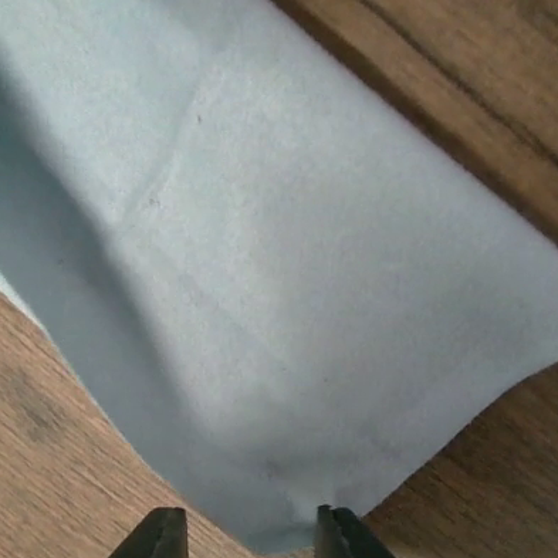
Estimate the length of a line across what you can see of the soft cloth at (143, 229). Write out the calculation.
Real size ≈ 6.6 cm
Opposite edges: (49, 333), (314, 43)
Size in pixels = √((314 - 49)² + (333 - 43)²) = 393 px
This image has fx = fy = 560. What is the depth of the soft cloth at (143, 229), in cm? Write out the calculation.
Depth = focal length × real size / size in pixels = 560 × 6.6 / 393 = 9.4 cm
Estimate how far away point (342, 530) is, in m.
0.083
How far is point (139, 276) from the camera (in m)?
0.095
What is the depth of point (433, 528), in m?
0.095
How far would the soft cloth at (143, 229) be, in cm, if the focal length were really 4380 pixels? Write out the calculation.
Depth = focal length × real size / size in pixels = 4380 × 6.6 / 393 = 73.6 cm
